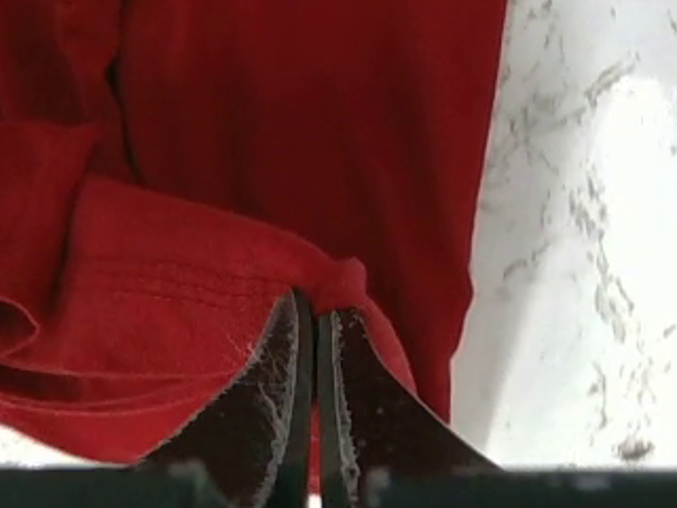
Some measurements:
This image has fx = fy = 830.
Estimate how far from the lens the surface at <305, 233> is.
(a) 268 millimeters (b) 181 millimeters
(a)
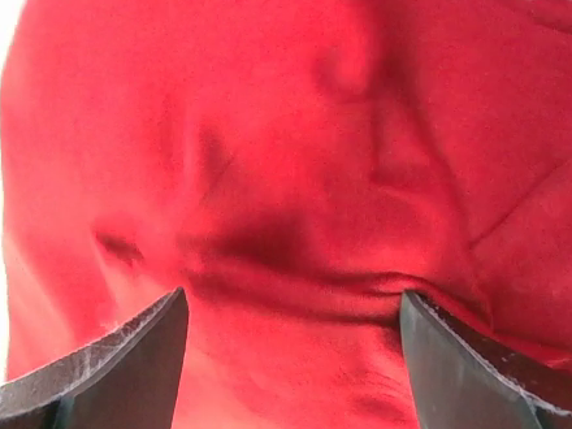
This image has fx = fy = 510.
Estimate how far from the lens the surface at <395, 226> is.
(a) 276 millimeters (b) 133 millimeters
(b)
